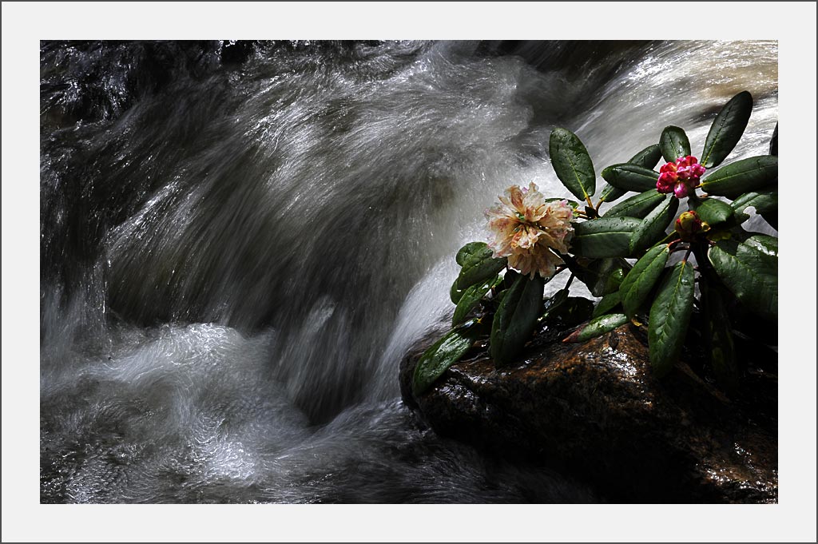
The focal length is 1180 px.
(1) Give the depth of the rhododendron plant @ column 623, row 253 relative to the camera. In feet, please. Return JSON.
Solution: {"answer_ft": 4.2}
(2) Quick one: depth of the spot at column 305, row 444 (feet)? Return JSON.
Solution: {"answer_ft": 4.9}
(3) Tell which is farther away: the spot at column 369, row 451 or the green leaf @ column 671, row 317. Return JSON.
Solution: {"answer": "spot at column 369, row 451"}
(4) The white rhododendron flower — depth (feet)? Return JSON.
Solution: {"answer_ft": 4.2}
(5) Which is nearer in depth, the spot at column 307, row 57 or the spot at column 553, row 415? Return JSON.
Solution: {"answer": "spot at column 553, row 415"}
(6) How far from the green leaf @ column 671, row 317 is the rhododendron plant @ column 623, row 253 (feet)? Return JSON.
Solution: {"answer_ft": 0.3}
